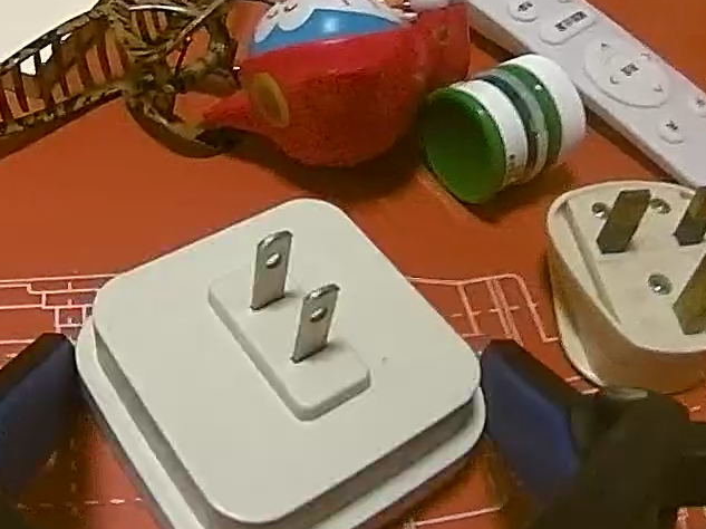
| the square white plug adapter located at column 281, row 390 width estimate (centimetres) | 6 |
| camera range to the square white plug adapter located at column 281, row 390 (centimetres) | 13 |
